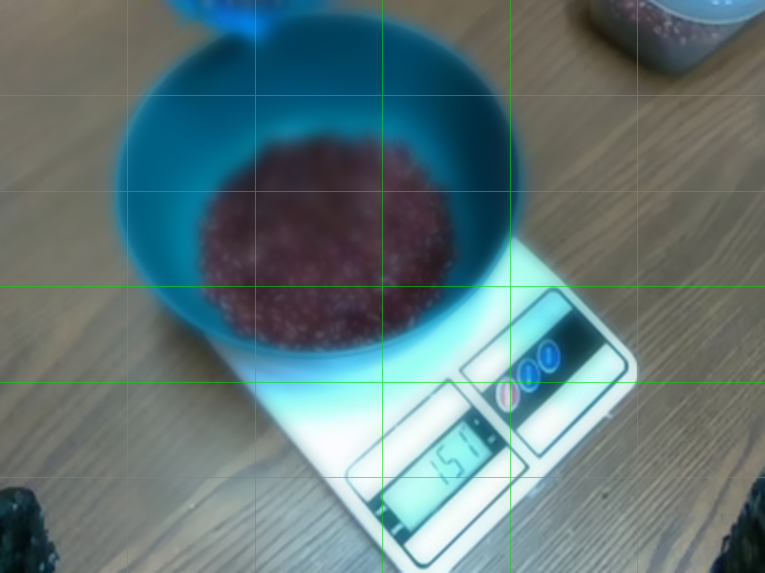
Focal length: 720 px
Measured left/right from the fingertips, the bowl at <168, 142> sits 10.4 cm to the left.
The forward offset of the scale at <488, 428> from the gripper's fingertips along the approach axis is 19.9 cm.
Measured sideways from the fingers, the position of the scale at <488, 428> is 4.1 cm to the right.
